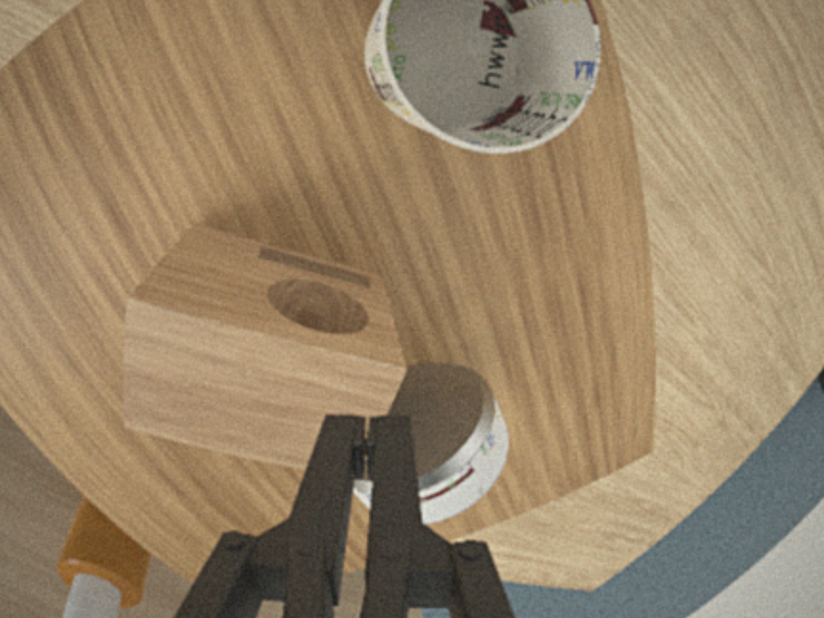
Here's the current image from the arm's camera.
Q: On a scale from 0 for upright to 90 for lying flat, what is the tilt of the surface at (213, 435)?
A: 90°
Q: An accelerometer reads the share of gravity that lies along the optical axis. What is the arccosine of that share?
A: 29°
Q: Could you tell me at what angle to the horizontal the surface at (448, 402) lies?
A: 90°
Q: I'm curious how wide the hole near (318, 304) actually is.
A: 4 cm
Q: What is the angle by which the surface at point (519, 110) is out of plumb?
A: 0°
